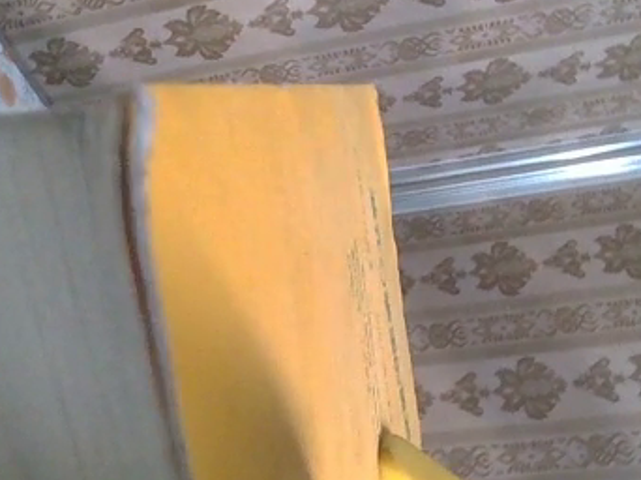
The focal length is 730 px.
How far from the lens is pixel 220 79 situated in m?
0.737

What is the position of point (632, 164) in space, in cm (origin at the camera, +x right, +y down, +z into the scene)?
(35.1, -8.5, 89.2)

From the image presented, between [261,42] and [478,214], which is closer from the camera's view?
[261,42]

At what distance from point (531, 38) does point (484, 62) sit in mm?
47

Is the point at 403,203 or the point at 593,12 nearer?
the point at 593,12

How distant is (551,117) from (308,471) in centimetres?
81.5

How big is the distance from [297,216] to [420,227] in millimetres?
807

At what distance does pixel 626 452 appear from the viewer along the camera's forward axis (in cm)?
74.9

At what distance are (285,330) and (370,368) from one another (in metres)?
0.078

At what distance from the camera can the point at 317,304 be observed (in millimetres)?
111

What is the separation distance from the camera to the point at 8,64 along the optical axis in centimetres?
60.9

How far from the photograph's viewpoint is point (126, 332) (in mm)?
49

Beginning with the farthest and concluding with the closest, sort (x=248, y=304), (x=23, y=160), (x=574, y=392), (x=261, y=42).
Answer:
1. (x=574, y=392)
2. (x=261, y=42)
3. (x=248, y=304)
4. (x=23, y=160)

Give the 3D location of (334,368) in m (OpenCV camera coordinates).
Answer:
(0.002, 0.021, 0.119)

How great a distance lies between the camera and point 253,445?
2.70 inches

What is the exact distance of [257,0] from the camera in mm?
659

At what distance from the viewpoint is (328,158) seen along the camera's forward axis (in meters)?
0.140

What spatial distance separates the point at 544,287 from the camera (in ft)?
2.771

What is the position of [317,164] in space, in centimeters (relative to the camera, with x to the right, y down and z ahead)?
(-0.1, -1.3, 12.7)

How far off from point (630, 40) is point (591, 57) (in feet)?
0.118

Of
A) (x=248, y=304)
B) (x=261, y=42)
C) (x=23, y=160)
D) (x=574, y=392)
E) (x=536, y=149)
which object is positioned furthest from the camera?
(x=536, y=149)

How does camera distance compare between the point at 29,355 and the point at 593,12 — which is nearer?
the point at 29,355
